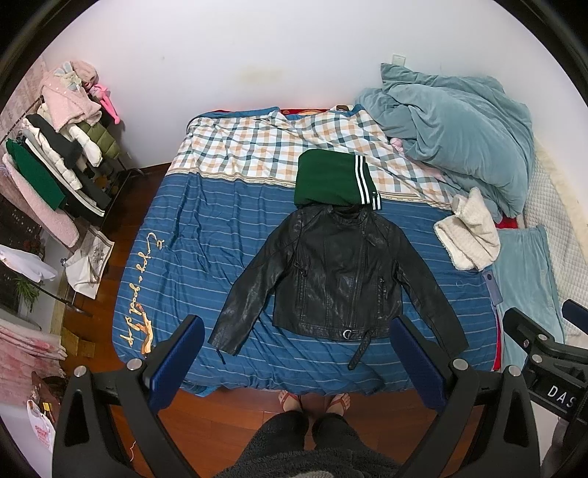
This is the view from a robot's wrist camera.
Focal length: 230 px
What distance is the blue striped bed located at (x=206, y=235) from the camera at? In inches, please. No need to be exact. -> 30 inches
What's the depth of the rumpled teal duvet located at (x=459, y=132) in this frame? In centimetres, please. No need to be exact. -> 58 centimetres
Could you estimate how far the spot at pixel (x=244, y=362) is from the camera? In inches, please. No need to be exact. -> 23 inches
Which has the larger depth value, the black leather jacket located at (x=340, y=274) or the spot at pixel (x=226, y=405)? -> The spot at pixel (x=226, y=405)
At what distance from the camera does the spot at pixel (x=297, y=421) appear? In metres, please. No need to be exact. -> 0.60 metres
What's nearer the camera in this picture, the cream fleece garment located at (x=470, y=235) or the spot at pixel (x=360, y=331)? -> The spot at pixel (x=360, y=331)
